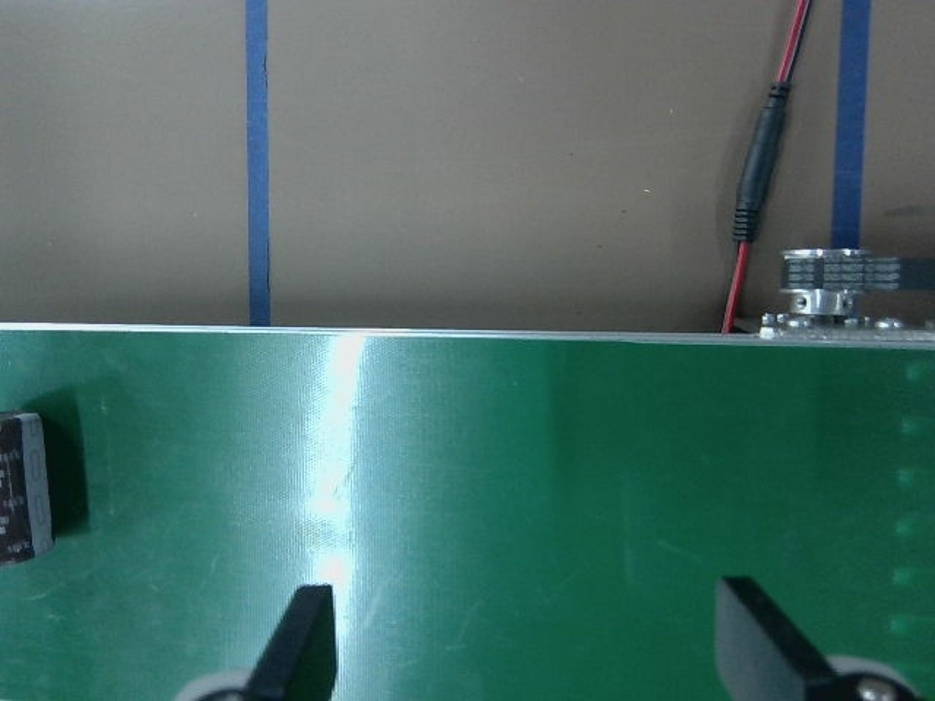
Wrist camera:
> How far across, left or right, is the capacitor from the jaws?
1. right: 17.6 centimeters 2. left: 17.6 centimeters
2. left: 17.6 centimeters
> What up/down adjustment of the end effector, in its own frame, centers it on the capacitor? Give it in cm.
up: 0.3 centimeters
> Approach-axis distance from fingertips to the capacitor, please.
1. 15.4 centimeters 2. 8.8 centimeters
2. 8.8 centimeters
